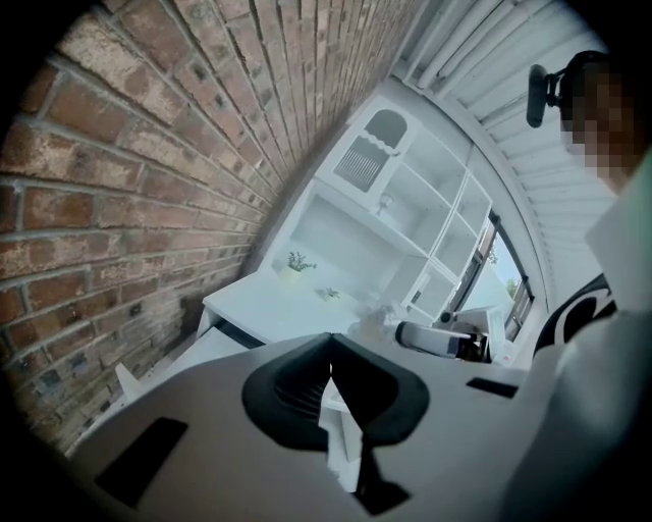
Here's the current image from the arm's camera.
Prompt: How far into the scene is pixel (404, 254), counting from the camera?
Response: about 94.9 centimetres

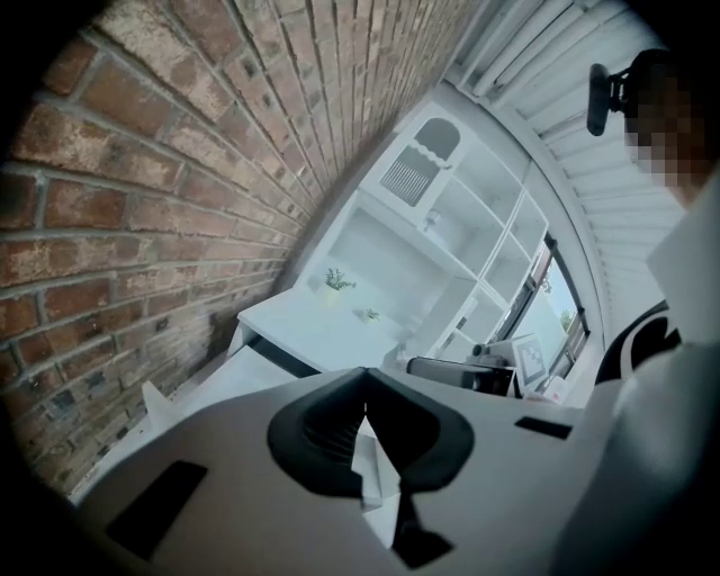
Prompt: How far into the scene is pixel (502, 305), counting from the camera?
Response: about 75.7 centimetres

